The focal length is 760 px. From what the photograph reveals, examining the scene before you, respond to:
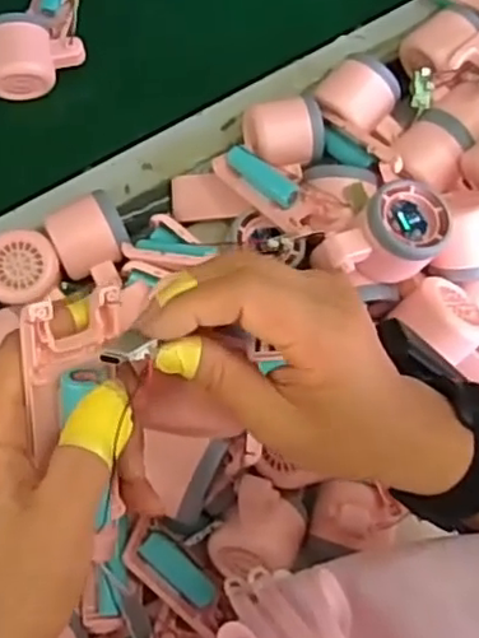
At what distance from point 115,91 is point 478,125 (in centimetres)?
38.8

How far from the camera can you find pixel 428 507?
346mm

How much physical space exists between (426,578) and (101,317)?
16.5 cm

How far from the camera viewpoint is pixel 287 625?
1.118 ft

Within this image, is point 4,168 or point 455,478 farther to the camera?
point 4,168

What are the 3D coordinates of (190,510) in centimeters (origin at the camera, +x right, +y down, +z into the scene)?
(-3.2, 11.7, 48.3)

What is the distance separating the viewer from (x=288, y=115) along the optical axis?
0.592 m

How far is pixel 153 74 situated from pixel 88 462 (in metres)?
0.612

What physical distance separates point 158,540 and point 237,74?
50.0cm

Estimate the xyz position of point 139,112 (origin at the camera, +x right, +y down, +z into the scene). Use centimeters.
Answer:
(-11.0, -22.6, 80.1)

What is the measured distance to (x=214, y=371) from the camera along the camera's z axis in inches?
11.61

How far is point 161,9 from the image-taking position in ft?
2.524

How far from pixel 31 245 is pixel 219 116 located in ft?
0.666

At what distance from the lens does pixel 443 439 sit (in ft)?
1.095

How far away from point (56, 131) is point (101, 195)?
0.191 metres

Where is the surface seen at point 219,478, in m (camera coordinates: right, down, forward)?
(-0.014, 0.104, 0.516)

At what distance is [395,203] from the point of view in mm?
514

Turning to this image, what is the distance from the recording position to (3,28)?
23.34 inches

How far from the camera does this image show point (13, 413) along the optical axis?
28.7 cm
